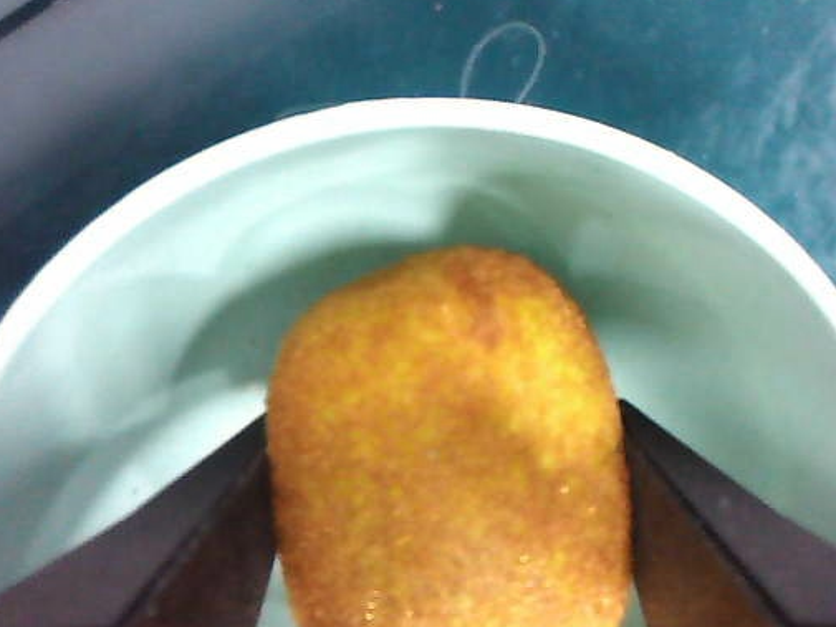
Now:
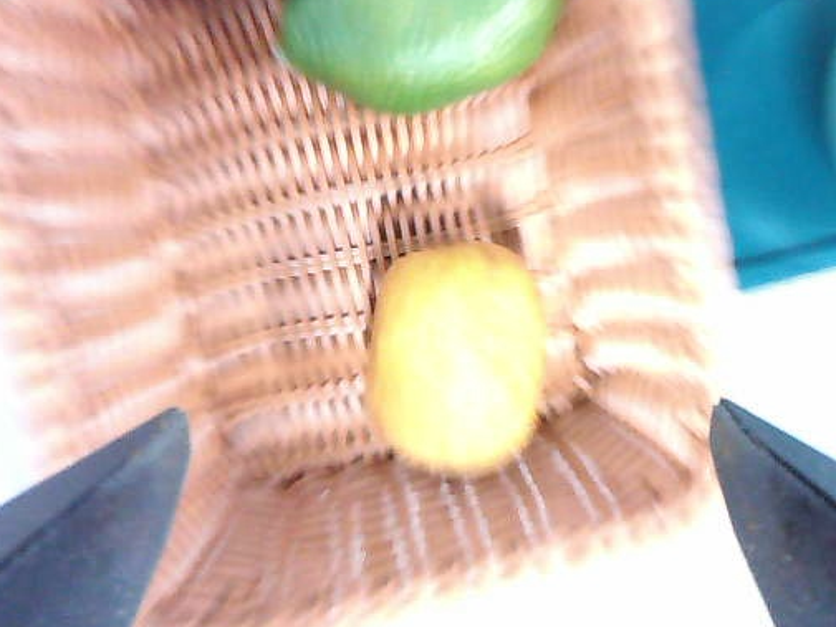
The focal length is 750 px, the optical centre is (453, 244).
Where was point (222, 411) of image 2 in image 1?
out of view
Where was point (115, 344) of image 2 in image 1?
out of view
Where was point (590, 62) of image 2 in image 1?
out of view
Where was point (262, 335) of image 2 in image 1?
out of view
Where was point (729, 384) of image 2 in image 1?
out of view
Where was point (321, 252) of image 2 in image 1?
out of view
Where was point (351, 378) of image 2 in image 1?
out of view
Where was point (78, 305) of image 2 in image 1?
out of view
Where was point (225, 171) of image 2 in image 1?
out of view
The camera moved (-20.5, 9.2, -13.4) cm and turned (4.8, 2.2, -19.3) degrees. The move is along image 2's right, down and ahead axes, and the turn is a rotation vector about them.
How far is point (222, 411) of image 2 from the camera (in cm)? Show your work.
Same point in image 1: out of view, so can't triangulate
Estimated depth ≈ 26.1 cm
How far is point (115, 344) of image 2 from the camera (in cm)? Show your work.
Same point in image 1: out of view, so can't triangulate
Estimated depth ≈ 22.7 cm
